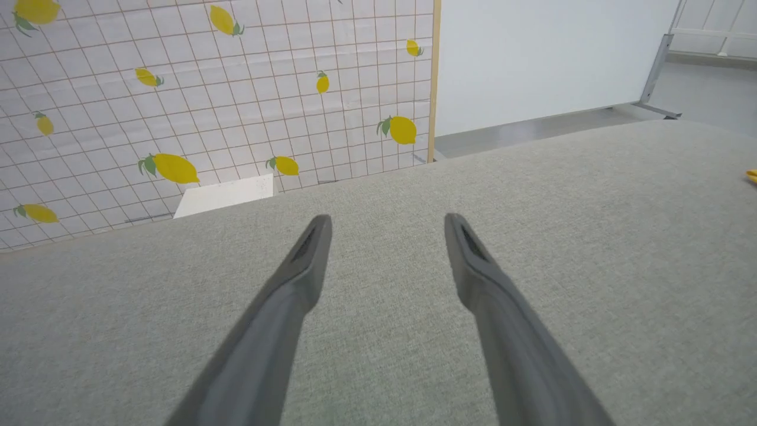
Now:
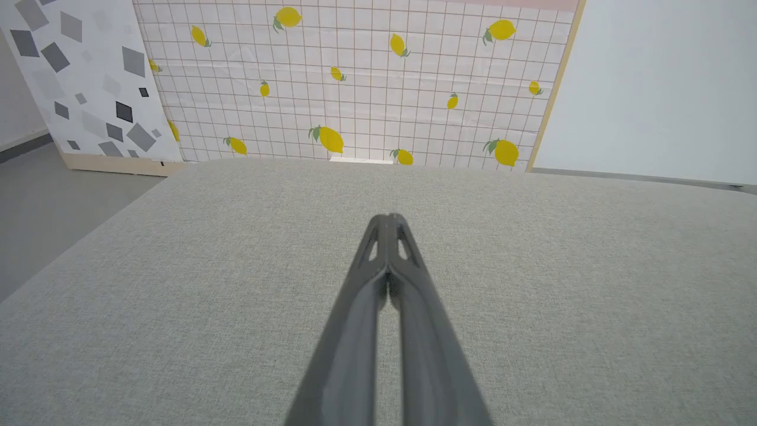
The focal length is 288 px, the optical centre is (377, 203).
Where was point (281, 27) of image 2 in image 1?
[31, 27]
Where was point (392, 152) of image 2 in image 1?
[269, 163]
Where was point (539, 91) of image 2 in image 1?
[419, 51]
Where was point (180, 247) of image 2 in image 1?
out of view
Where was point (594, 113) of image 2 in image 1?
[478, 65]
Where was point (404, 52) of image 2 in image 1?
[236, 28]
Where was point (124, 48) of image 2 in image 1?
out of view
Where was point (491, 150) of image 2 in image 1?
[385, 131]
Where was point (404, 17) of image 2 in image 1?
out of view
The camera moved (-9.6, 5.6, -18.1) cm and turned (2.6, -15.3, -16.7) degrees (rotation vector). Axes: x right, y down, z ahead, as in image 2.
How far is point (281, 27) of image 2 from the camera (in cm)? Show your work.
In image 1: (31, 27)
Lens distortion: too large to triangulate
Estimated depth ~ 80.8 cm
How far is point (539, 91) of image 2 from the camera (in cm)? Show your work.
In image 1: (419, 51)
Lens distortion: small
Corrected for the turn = (419, 51) rotated by (-2.6, 15.3, 16.7) degrees = (545, 84)
Disparity in y = 84 - 91 = -7 px, too small to triangulate
Estimated depth ~ 84.8 cm
